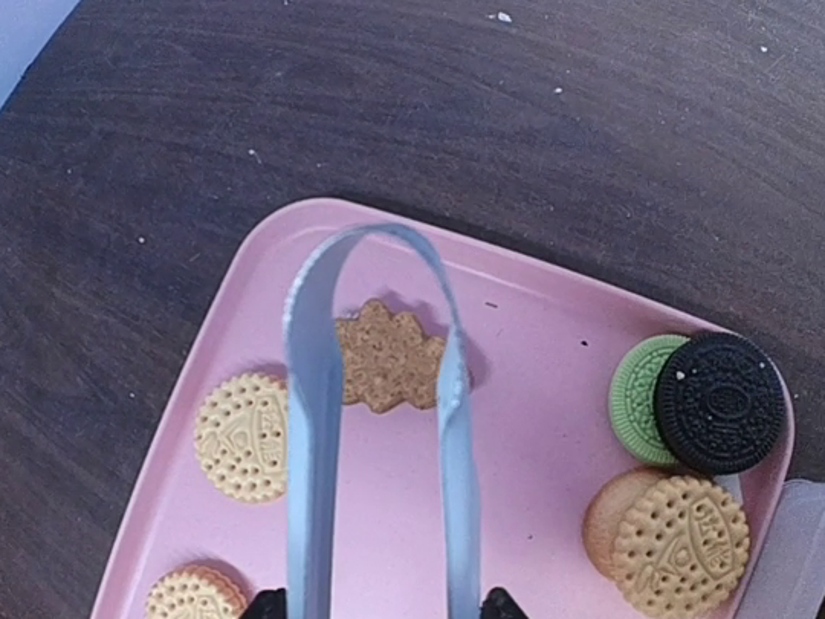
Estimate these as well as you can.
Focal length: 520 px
[request] If the golden cookie at (242, 422) and the black cookie at (721, 411) were packed in a box in reverse order from how the photo shows them, which side would the golden cookie at (242, 422) be on, left or right?
[reply] right
[request] Between the black cookie at (721, 411) and the golden cookie at (242, 422), which has the larger pixel column number, counting from the image's left edge: the black cookie at (721, 411) or the golden cookie at (242, 422)?
[reply] the black cookie
